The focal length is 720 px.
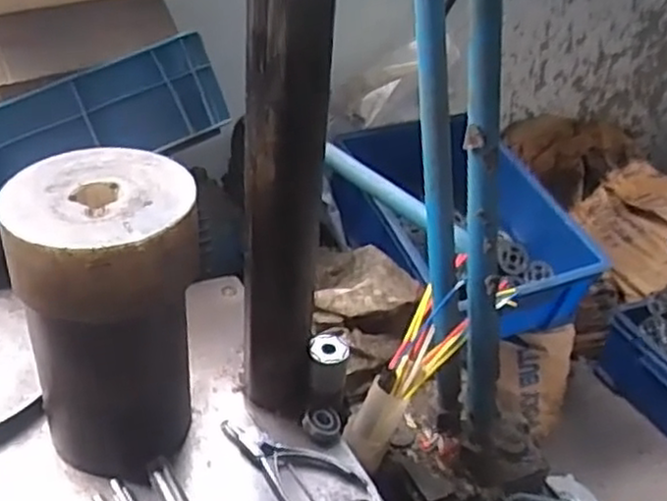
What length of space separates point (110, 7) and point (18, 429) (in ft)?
1.633

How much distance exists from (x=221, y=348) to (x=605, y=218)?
3.676 feet

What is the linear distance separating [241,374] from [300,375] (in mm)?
82

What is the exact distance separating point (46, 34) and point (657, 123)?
1.559 m

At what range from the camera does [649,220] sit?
160.3 cm

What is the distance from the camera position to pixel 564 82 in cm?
159.5

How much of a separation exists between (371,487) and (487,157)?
0.301 m

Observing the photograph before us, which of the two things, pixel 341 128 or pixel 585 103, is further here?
pixel 585 103

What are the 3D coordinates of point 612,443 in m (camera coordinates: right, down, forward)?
(0.506, 0.352, 1.397)

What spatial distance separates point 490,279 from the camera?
2.178ft

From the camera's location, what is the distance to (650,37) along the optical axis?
5.568 feet

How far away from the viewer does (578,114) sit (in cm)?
170.8

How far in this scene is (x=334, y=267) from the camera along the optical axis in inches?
42.93

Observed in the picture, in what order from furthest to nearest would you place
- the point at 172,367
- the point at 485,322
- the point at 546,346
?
the point at 546,346
the point at 485,322
the point at 172,367

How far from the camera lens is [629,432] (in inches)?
54.17

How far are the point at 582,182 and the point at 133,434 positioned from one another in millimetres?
1321

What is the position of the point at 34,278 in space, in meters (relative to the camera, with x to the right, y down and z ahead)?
(-0.214, 0.020, 0.500)

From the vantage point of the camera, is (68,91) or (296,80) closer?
(296,80)

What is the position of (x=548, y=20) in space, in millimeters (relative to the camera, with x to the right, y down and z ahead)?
(426, -461, 1485)

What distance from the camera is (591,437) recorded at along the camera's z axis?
1426mm

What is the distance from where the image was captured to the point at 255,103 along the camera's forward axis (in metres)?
0.536

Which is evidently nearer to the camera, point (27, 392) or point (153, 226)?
point (153, 226)

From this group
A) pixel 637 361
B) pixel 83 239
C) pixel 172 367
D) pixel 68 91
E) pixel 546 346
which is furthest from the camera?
pixel 637 361
